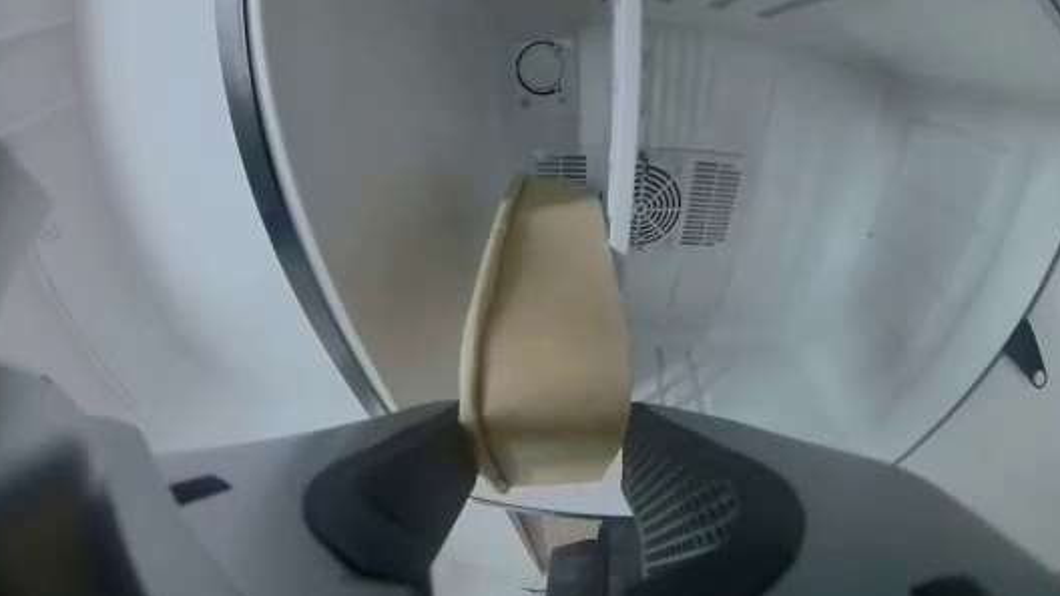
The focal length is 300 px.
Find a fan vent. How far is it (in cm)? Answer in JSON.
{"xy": [675, 199], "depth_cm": 28.3}
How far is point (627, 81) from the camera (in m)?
0.090
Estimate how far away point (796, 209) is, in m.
0.265
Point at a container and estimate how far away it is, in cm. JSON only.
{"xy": [545, 342], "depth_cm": 9.2}
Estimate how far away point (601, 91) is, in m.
0.244
